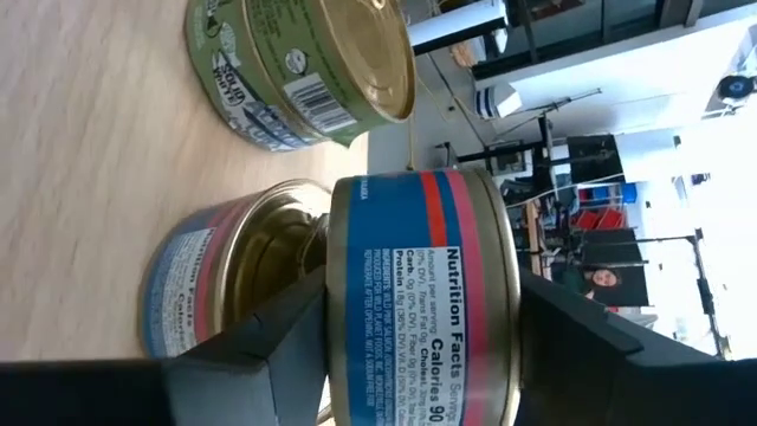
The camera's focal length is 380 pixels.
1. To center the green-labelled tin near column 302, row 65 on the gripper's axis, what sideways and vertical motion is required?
Left 41 mm, up 57 mm.
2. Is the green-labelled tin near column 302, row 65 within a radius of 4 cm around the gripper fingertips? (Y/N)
N
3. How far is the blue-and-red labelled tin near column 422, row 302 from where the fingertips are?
24 mm.
